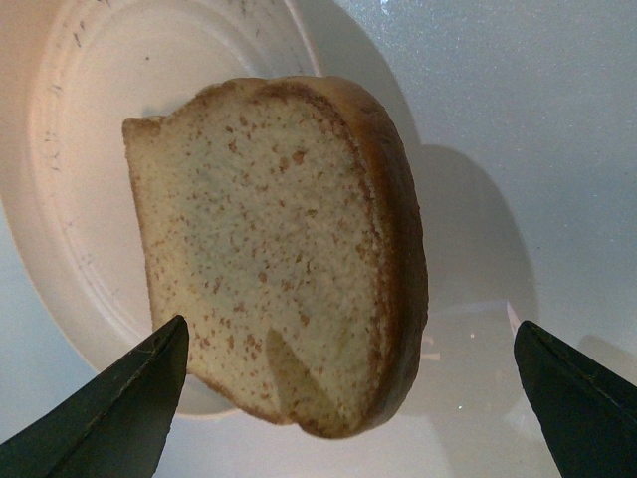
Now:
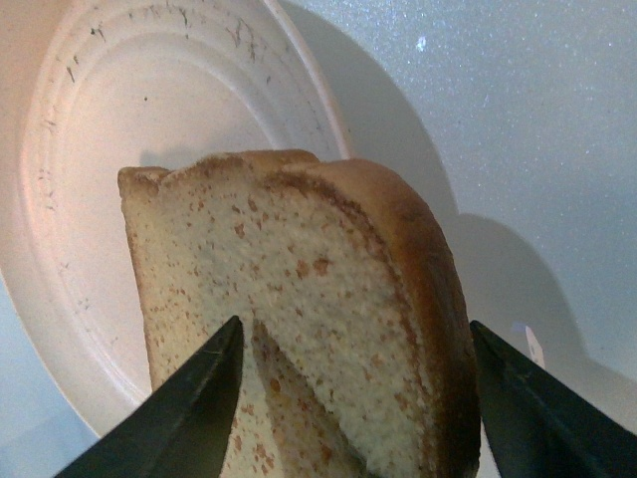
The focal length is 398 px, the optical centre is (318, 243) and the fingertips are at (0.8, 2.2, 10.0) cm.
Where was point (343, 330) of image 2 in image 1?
[316, 207]
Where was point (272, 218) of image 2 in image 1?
[259, 127]
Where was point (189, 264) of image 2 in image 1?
[188, 190]
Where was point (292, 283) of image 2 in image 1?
[275, 179]
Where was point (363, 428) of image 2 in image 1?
[333, 287]
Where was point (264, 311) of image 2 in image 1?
[253, 212]
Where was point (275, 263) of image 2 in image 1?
[261, 166]
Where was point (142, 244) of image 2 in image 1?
[145, 185]
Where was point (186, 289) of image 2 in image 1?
[185, 214]
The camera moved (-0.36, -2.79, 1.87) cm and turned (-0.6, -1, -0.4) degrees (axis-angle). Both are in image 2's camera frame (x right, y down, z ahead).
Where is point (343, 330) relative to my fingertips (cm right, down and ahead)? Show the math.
Match in image 1: (316, 207)
Lens distortion: small
With the camera's turn undone = (316, 207) rotated by (0.6, 1, 0.4) degrees = (323, 203)
Shift in y = 203 - 330 = -127 px
Pixels from centre = 203 - 243 = -40 px
Depth = (focal length * move down - pixels from centre * move ahead) / shift = (398 * (-2.79) - (-40) * 1.87) / (-127) = (-1110.42 - (-74.8)) / (-127) = -1035.62 / (-127) = 8.2 cm
Right of the camera = (x - centre x) * depth / focal length = (343 - 318) * 8.2 / 398 = 0.5 cm
Down from the camera = (y - centre y) * depth / focal length = (330 - 243) * 8.2 / 398 = 1.8 cm
Offset = (right, down, depth) - fingertips = (0.5, 1.8, 8.2) - (0.8, 2.2, 10.0) = (-0.3, -0.4, -1.8) cm
Between the fingers? maybe
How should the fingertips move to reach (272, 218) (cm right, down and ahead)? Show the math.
Match in image 1: (259, 127)
Lens distortion: small
With the camera's turn undone = (259, 127) rotated by (0.6, 1, 0.4) degrees = (267, 122)
Shift in y = 122 - 218 = -96 px
Pixels from centre = 122 - 243 = -121 px
Depth = (focal length * move down - pixels from centre * move ahead) / shift = (398 * (-2.79) - (-121) * 1.87) / (-96) = (-1110.42 - (-226.27)) / (-96) = -884.15 / (-96) = 9.2 cm
Right of the camera = (x - centre x) * depth / focal length = (272 - 318) * 9.2 / 398 = -1.1 cm
Down from the camera = (y - centre y) * depth / focal length = (218 - 243) * 9.2 / 398 = -0.6 cm
Offset = (right, down, depth) - fingertips = (-1.1, -0.6, 9.2) - (0.8, 2.2, 10.0) = (-1.9, -2.8, -0.8) cm
Between the fingers? no
